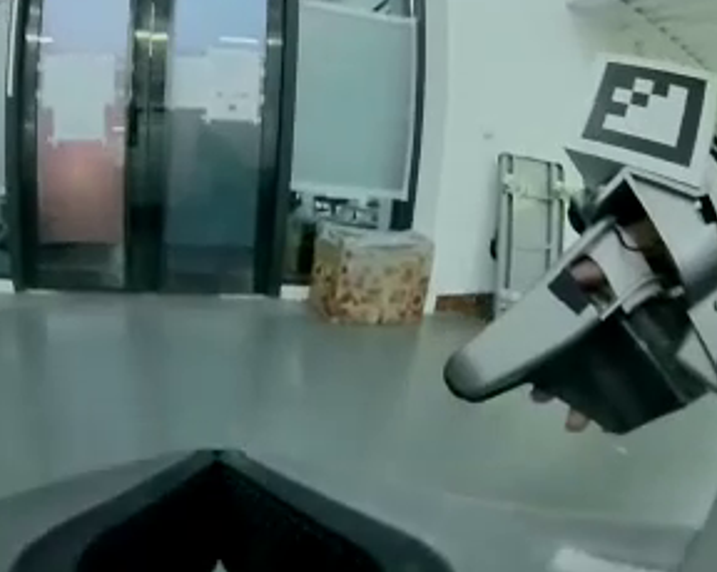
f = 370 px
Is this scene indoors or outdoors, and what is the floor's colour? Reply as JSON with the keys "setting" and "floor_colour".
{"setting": "indoors", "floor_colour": "grey"}
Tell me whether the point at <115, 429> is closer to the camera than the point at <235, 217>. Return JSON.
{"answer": true}
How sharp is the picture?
The picture is rather soft and blurry, with little fine detail.
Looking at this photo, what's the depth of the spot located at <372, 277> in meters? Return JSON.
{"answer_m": 2.10}
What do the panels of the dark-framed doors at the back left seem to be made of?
Glass
